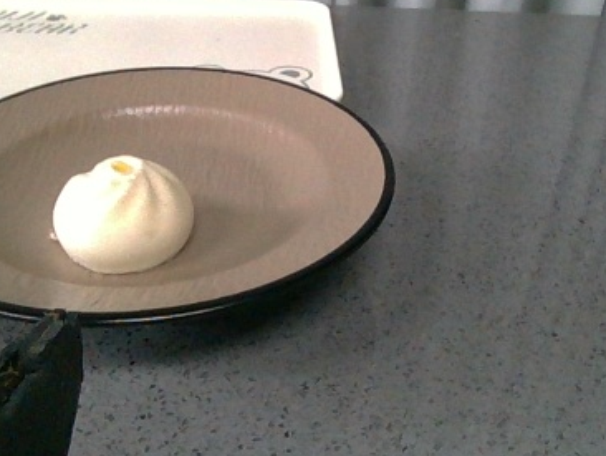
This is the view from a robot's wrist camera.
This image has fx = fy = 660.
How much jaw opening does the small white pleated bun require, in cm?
5.6 cm
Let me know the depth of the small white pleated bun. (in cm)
26.0 cm
